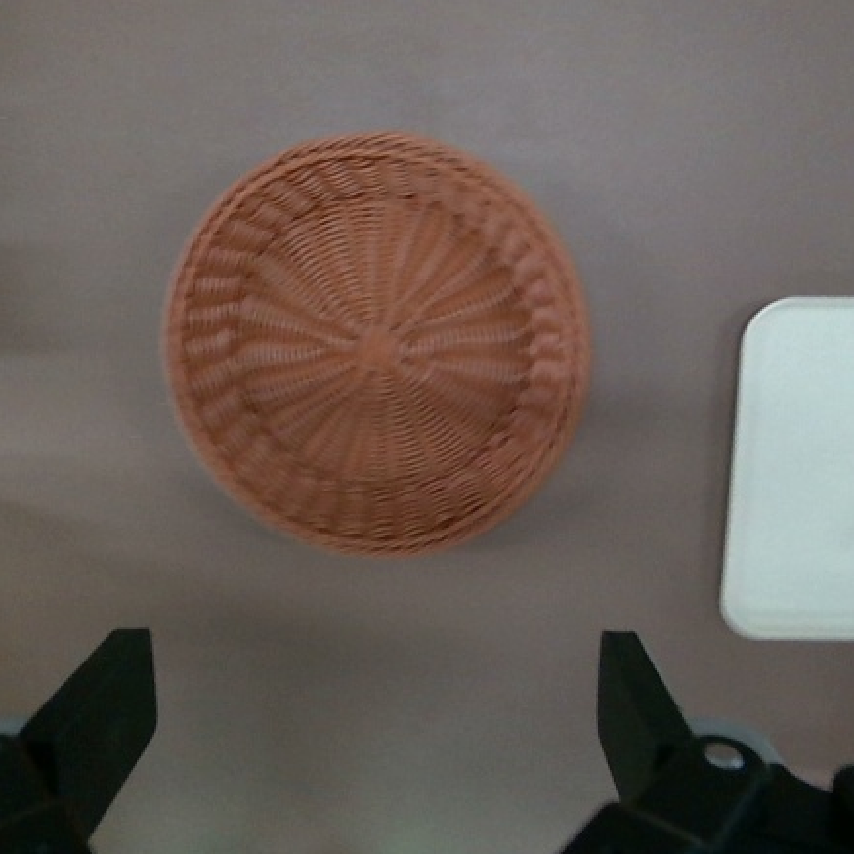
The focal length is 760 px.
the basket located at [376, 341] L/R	Left
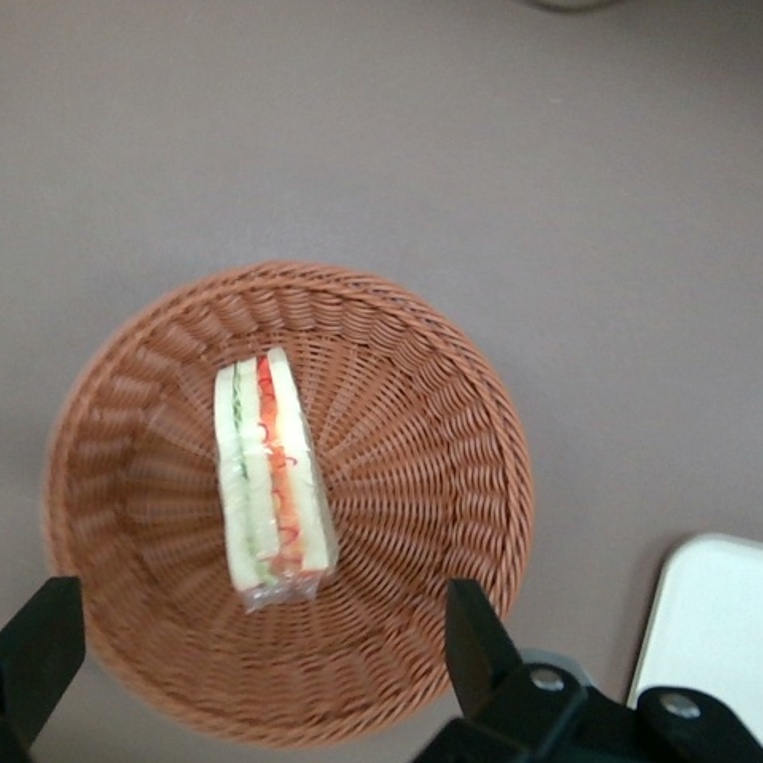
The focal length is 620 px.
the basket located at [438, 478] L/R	Right
